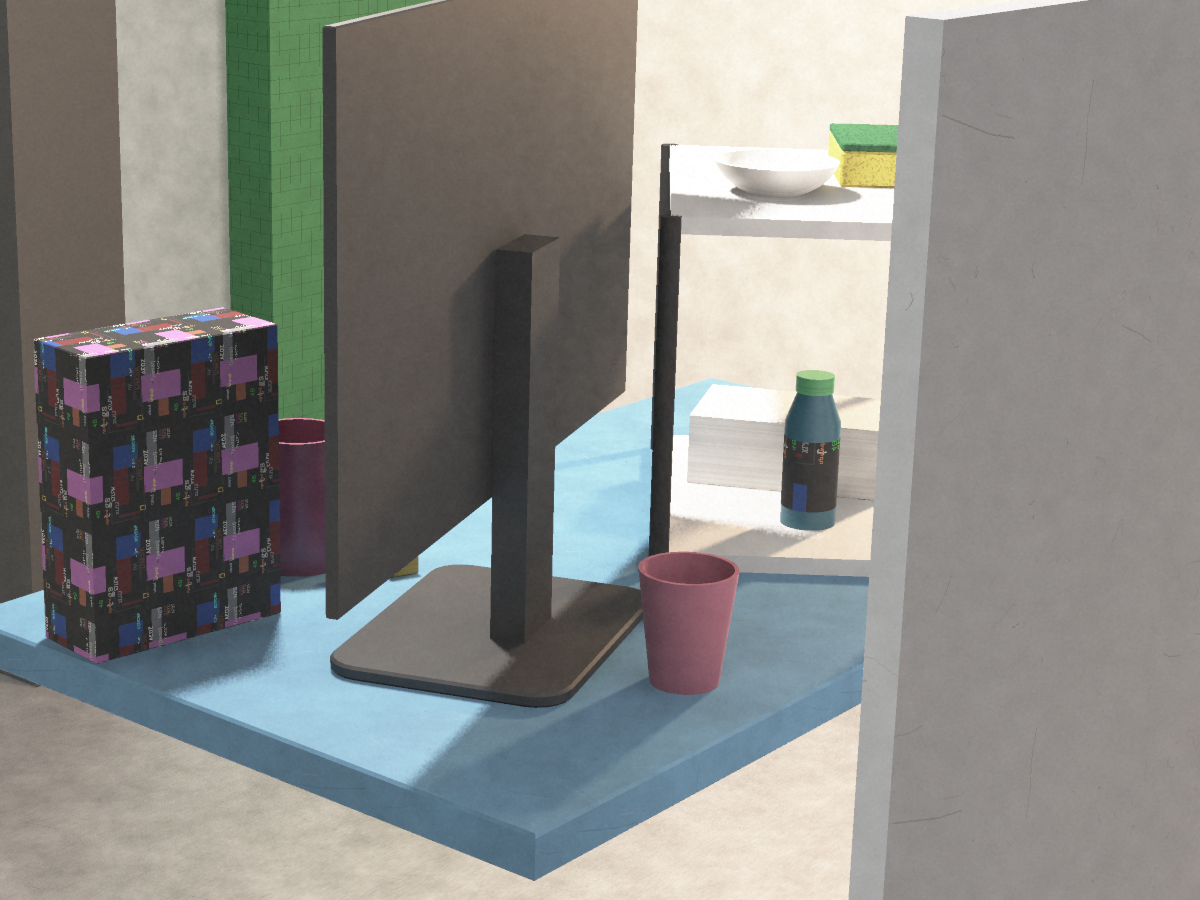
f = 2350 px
The picture puts the bottle @ (811,454) at a depth of 1.81 meters.
The distance between the lens and the cup @ (686,618) is 1.52 meters.
Of pixel (509,560) and pixel (306,282), the shallower in depth is pixel (509,560).
